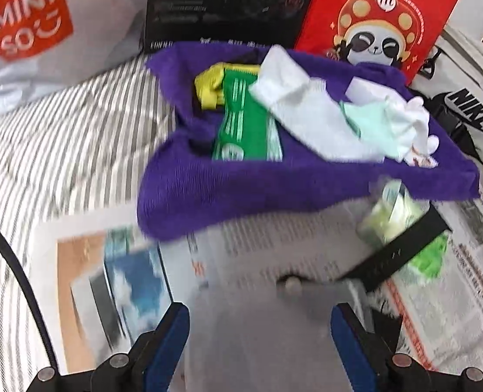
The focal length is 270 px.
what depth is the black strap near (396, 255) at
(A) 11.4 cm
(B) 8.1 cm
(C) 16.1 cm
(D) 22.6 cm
(C) 16.1 cm

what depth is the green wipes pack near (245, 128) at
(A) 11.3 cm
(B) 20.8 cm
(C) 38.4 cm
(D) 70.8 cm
(B) 20.8 cm

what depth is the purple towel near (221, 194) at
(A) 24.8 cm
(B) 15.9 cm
(B) 15.9 cm

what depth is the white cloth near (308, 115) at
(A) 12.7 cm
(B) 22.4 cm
(B) 22.4 cm

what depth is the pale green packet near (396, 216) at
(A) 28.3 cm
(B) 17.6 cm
(B) 17.6 cm

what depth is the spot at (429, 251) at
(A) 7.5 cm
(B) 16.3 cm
(B) 16.3 cm

